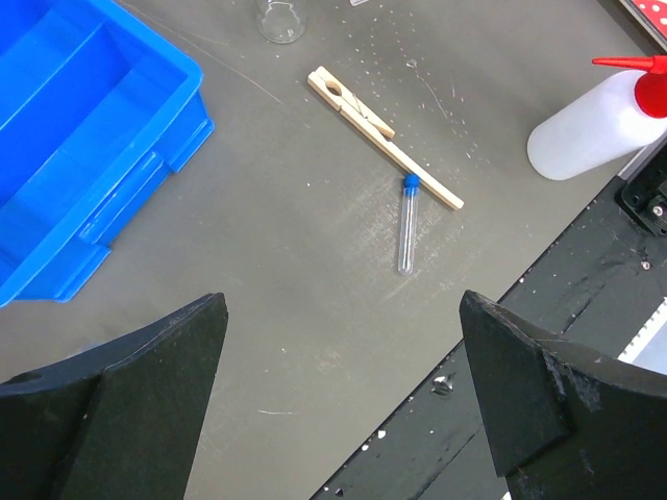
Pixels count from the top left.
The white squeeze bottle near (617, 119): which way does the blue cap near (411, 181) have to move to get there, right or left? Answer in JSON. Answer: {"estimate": "right"}
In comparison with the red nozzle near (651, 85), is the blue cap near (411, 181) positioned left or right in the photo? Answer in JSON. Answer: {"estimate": "left"}
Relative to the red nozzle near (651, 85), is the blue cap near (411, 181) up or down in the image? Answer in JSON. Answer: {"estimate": "down"}
